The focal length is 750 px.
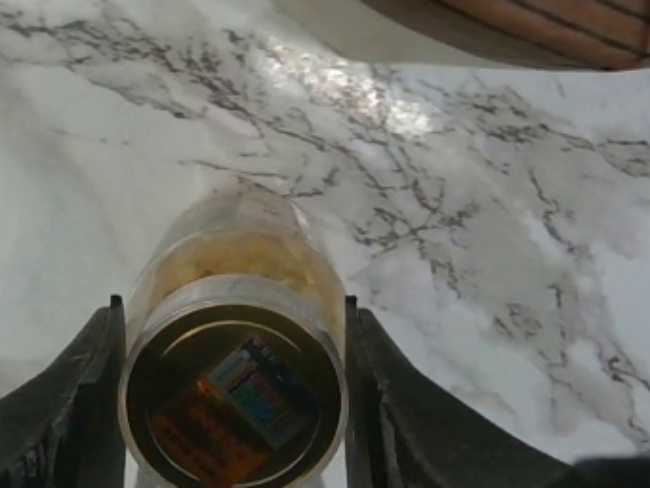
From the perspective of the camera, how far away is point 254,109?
0.212m

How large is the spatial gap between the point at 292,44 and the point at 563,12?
0.369 feet

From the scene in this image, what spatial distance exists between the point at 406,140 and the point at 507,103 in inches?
1.24

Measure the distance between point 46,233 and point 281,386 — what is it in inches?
4.74

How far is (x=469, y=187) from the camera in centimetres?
22.6

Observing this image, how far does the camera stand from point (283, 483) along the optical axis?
0.122 metres

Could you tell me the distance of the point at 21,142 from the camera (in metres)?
0.204

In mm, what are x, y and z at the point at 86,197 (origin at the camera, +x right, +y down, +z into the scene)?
(-69, -13, 210)

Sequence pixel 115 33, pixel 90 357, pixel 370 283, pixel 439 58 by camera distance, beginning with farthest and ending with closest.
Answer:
pixel 370 283 > pixel 115 33 > pixel 439 58 > pixel 90 357

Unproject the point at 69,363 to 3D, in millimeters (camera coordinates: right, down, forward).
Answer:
(-41, 19, 117)

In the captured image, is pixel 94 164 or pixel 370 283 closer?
pixel 94 164

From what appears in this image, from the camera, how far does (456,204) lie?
227mm

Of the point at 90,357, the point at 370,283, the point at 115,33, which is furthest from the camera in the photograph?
the point at 370,283

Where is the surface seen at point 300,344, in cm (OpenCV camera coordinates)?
(-0.4, 1.6, 11.9)

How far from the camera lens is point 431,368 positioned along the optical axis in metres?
0.238

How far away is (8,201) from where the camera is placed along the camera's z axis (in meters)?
0.208

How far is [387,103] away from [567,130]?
5.5cm

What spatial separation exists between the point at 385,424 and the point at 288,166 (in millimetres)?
133

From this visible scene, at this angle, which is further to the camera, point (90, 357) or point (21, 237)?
point (21, 237)

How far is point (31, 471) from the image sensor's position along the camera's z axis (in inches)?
2.84

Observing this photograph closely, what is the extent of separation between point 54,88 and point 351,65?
0.274ft

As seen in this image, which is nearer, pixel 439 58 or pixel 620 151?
pixel 439 58

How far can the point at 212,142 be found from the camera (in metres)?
0.212
